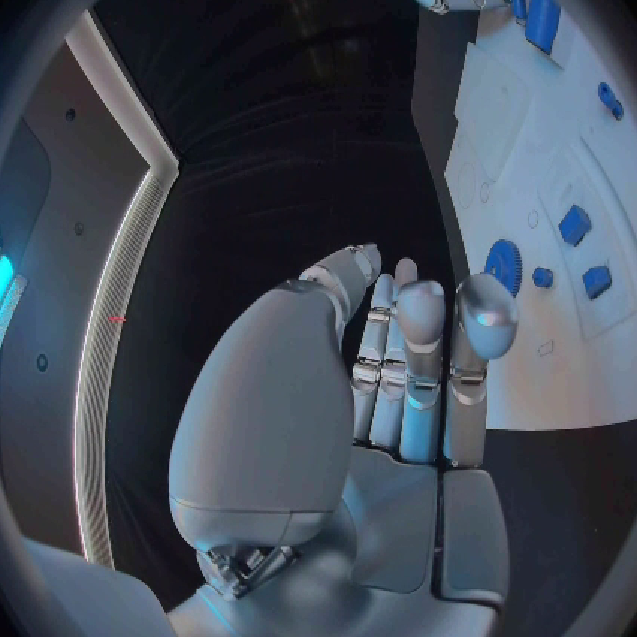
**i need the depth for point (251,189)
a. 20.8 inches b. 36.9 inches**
b

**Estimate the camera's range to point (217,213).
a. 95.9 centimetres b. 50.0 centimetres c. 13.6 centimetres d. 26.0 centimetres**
a

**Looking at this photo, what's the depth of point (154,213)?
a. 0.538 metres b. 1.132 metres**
b

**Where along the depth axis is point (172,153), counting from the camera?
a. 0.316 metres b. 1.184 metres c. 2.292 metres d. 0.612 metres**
b

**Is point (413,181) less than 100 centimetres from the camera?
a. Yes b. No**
a

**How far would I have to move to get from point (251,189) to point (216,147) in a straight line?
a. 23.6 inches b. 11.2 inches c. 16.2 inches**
a

